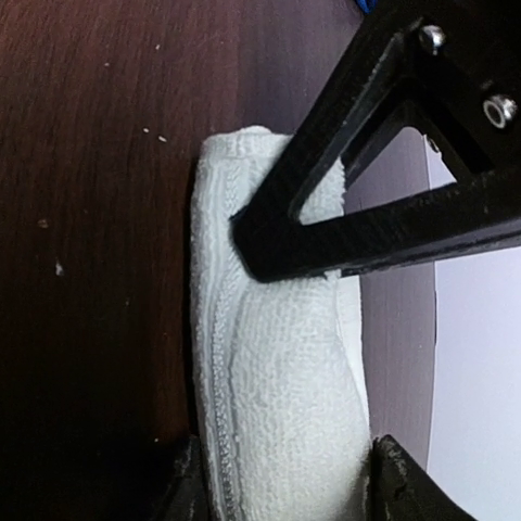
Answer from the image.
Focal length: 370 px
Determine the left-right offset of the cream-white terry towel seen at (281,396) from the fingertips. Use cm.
0.2 centimetres to the left.
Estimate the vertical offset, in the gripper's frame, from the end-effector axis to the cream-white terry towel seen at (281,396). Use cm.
3.1 centimetres up.
